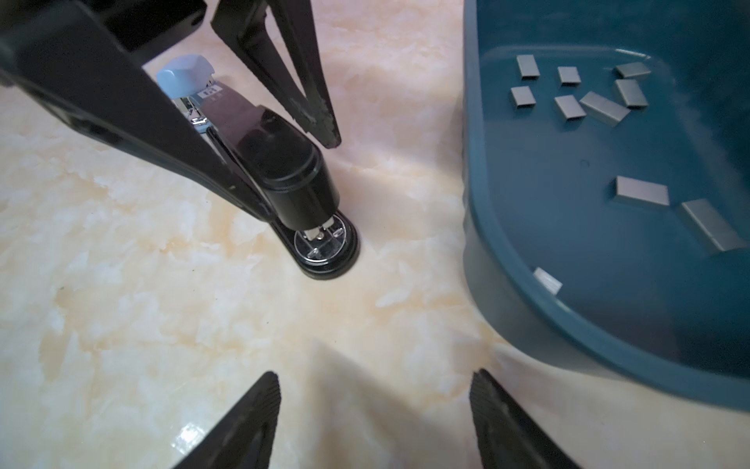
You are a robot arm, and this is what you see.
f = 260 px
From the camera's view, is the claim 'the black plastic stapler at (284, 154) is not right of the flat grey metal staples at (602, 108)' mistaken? no
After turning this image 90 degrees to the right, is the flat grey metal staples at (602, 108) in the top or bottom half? bottom
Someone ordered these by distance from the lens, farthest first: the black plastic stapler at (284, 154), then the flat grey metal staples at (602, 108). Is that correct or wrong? wrong
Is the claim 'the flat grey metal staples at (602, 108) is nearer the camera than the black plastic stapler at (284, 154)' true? no
